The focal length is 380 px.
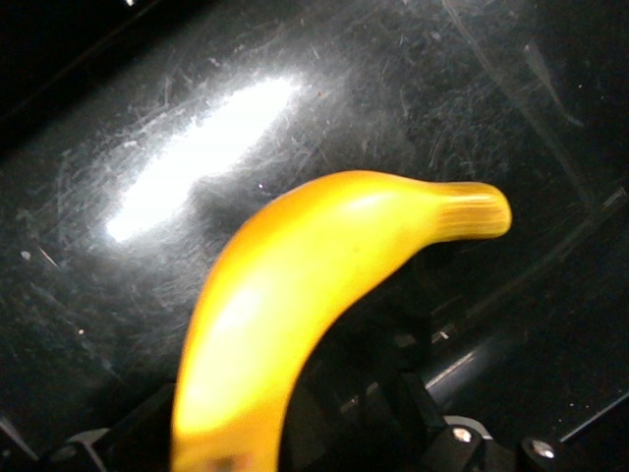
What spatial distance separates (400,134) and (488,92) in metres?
0.034

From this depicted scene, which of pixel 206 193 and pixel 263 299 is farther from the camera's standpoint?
pixel 206 193

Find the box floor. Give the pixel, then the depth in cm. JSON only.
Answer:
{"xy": [197, 158], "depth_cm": 12.8}

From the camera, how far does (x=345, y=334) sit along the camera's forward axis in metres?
0.140

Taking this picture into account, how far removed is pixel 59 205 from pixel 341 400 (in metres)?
0.121

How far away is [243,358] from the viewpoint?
0.326ft

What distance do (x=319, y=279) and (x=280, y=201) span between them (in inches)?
1.03

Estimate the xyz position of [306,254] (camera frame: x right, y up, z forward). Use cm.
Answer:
(-0.3, -0.4, 10.0)

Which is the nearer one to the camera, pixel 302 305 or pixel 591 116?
pixel 302 305

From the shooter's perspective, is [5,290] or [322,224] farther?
[5,290]

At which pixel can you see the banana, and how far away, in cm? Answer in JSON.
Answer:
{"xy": [324, 265], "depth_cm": 10.1}

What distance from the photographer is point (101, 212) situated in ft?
0.419

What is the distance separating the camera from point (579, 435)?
151 millimetres

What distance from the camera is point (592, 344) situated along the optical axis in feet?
0.485

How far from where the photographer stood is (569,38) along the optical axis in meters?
0.131

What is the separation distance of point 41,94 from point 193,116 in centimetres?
4.8

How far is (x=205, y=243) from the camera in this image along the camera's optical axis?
0.432ft

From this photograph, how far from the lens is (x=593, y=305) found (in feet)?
0.477

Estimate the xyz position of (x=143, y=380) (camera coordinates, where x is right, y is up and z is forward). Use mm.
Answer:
(-63, -50, 137)
